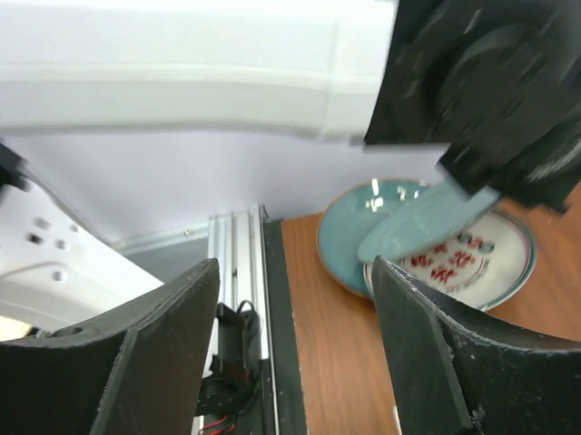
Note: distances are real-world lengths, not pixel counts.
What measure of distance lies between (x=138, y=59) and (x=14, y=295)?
164mm

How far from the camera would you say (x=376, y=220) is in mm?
538

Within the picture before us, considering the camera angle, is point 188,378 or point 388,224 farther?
point 388,224

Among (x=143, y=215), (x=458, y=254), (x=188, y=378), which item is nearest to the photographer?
(x=188, y=378)

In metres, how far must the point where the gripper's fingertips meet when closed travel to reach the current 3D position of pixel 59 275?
0.14

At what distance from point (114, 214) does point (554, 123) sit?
0.61 meters

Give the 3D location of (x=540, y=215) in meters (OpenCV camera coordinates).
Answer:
(0.340, -0.011, 0.495)

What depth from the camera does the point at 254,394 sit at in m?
0.41

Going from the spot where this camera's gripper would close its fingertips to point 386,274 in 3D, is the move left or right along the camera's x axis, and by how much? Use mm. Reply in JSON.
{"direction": "right", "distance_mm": 33}

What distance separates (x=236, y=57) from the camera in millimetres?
114

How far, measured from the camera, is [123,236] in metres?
0.63

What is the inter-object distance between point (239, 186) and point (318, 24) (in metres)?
0.48

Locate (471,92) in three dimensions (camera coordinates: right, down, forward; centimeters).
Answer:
(6.0, -4.5, 12.2)

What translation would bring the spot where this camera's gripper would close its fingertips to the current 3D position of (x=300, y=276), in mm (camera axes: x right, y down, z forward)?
(6, 60, 370)

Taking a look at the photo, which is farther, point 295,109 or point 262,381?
point 262,381

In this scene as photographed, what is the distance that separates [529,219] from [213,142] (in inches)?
18.11

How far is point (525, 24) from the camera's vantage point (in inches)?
4.43

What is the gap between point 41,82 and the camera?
0.11m

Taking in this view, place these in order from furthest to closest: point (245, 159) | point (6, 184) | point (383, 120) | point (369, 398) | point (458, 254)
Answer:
point (245, 159) > point (458, 254) > point (369, 398) > point (6, 184) > point (383, 120)

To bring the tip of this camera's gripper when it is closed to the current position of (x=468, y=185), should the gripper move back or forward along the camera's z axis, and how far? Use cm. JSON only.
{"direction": "forward", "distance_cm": 3.3}

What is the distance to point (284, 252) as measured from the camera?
55.5 cm

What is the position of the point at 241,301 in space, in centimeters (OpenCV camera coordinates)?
(-7.8, 11.0, 50.0)

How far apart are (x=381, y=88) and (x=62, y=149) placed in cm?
51.5

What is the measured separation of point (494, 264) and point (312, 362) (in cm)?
24.2

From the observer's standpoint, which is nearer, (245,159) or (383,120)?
(383,120)

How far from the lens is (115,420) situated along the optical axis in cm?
6.9

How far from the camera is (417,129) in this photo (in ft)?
0.45
